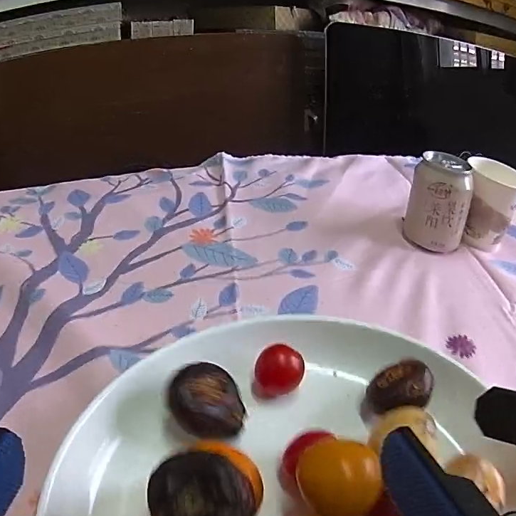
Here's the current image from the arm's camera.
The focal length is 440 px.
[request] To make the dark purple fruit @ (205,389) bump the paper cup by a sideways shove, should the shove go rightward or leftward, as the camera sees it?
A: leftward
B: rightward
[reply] B
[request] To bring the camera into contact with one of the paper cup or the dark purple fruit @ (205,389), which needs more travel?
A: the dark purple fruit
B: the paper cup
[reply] B
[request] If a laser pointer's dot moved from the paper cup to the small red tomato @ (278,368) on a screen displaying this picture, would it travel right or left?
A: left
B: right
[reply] A
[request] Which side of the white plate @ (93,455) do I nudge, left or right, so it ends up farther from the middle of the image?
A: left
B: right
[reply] B
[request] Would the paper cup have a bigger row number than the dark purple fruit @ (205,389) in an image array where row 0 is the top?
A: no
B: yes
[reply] A
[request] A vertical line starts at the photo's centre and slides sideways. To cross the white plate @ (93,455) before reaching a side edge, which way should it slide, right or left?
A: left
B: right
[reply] A
